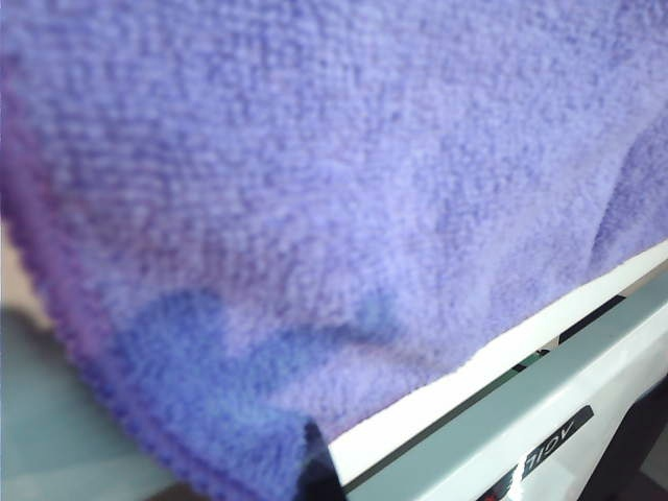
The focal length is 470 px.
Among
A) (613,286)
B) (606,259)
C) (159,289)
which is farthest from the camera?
(613,286)

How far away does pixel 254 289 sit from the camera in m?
0.077

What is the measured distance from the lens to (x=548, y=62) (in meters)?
0.095

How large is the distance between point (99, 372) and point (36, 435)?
0.014m

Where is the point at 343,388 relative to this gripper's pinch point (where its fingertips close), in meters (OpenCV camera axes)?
(0.009, -0.008, 0.010)

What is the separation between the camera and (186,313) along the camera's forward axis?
0.073 m

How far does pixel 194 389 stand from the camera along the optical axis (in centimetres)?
8.0

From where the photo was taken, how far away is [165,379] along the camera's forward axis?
7.6 centimetres

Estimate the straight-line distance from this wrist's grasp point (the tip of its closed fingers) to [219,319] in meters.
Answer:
0.034

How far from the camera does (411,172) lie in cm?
8.7

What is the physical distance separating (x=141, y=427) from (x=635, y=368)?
0.356 metres

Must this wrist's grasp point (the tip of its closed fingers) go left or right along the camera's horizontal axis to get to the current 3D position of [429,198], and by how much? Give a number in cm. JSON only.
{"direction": "right", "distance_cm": 2.6}

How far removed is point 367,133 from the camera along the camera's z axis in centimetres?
7.8

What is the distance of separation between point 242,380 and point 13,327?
3.8cm

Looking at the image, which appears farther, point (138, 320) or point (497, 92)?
point (497, 92)

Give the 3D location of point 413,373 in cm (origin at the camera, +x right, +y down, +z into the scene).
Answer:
(1.8, 3.1, 11.9)

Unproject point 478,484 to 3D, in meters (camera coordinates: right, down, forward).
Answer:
(0.067, 0.115, 0.235)

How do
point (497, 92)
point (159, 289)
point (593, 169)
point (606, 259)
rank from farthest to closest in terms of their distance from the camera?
point (606, 259), point (593, 169), point (497, 92), point (159, 289)

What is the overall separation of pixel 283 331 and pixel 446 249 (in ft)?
0.125

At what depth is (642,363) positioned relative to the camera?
34.3cm

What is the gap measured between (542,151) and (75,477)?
0.361 feet

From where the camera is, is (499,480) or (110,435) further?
(499,480)

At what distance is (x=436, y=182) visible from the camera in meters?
0.091

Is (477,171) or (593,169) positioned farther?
(593,169)

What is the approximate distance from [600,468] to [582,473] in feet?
0.185

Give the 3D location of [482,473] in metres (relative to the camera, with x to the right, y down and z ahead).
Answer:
(0.069, 0.109, 0.234)

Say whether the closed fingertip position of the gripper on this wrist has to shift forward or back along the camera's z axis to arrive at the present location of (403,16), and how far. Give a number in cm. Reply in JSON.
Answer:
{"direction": "back", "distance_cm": 2.3}
